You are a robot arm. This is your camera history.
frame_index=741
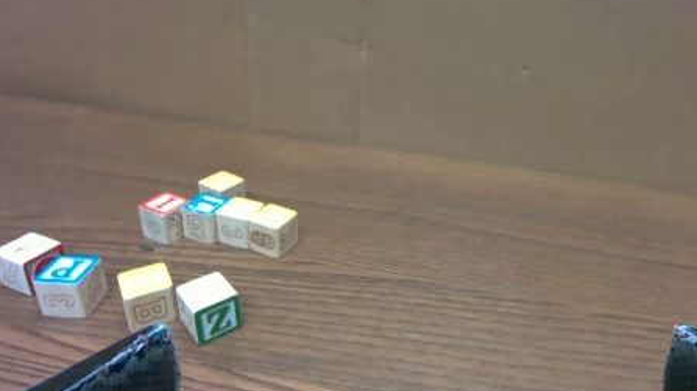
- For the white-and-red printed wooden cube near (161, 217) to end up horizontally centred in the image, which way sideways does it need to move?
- right
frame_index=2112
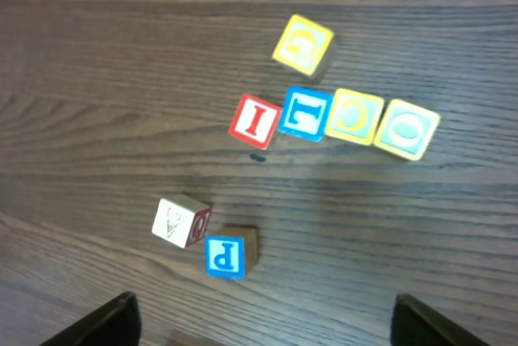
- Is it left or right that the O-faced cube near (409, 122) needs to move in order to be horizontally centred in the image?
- left
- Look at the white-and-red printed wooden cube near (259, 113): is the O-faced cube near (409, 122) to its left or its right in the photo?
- right
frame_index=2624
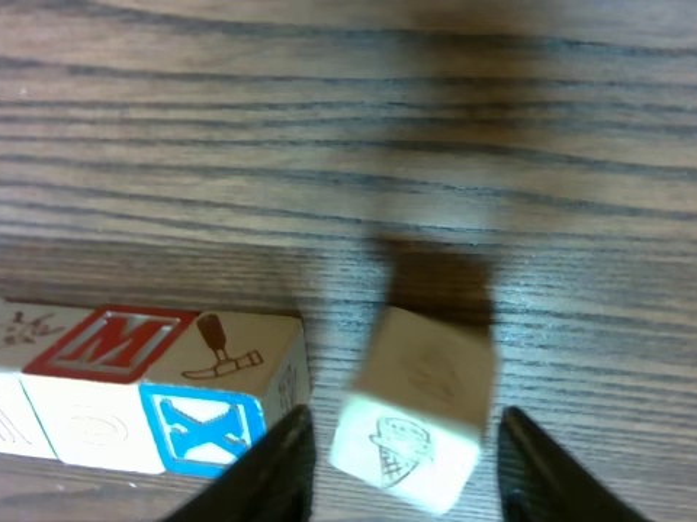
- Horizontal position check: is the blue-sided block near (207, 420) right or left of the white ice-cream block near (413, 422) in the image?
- left
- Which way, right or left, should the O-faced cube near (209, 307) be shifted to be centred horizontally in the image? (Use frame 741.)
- right
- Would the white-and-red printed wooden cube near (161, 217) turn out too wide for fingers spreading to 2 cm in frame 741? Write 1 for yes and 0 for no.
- 1
